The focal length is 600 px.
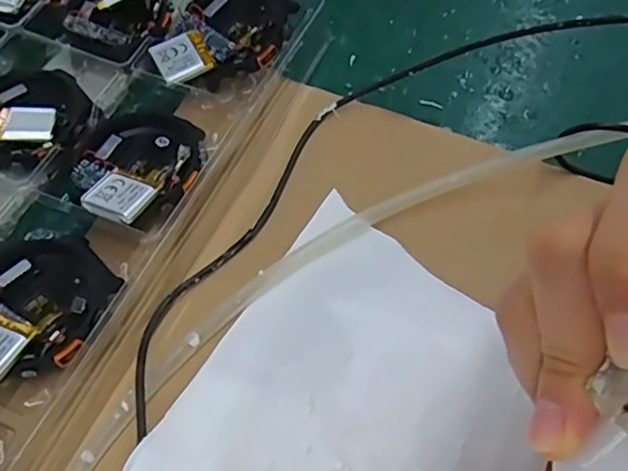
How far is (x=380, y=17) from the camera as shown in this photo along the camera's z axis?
31.8 centimetres

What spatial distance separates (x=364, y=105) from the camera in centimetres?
27.7

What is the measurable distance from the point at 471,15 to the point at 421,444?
9.07 inches

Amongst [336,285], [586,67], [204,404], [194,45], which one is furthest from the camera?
[586,67]

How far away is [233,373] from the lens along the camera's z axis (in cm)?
20.3

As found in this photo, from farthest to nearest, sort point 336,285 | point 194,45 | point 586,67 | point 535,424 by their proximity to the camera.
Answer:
point 586,67 → point 194,45 → point 336,285 → point 535,424

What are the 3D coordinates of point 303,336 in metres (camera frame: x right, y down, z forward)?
(-0.004, 0.036, 0.213)

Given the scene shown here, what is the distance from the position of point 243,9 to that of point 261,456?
19.7 centimetres

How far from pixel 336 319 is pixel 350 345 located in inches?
0.43

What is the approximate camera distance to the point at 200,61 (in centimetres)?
26.1

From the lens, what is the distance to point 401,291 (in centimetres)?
22.6

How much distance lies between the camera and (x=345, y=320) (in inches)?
8.56

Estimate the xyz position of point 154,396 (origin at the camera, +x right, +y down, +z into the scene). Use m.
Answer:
(-0.052, 0.053, 0.197)

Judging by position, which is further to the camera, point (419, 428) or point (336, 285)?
point (336, 285)

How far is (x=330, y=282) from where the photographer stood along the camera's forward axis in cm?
22.5

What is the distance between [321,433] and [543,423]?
0.266 feet

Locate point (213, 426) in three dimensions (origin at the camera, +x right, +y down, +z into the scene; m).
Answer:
(-0.032, 0.061, 0.192)

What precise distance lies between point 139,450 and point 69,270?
0.235 feet

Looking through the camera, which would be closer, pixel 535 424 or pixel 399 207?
pixel 535 424

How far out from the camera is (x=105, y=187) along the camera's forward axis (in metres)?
0.221

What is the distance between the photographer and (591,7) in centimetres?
33.8

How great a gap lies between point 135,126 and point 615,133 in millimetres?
194
